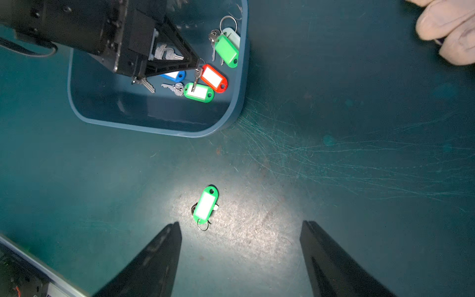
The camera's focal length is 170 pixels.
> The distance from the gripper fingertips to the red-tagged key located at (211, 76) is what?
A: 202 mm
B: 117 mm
A: 202 mm
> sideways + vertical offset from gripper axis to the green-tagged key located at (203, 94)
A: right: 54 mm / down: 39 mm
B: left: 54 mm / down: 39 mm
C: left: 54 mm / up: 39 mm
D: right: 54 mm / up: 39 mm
C: left: 54 mm / up: 39 mm
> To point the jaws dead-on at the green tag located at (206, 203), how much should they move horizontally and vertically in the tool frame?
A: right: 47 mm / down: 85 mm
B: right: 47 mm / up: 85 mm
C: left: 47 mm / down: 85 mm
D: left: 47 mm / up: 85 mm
C: left: 47 mm / down: 85 mm
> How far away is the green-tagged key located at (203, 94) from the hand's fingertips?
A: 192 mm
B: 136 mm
A: 192 mm
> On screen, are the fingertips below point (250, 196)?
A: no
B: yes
B: yes
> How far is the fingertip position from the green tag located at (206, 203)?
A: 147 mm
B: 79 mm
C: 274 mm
A: 147 mm
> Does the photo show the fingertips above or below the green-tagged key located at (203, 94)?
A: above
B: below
B: below
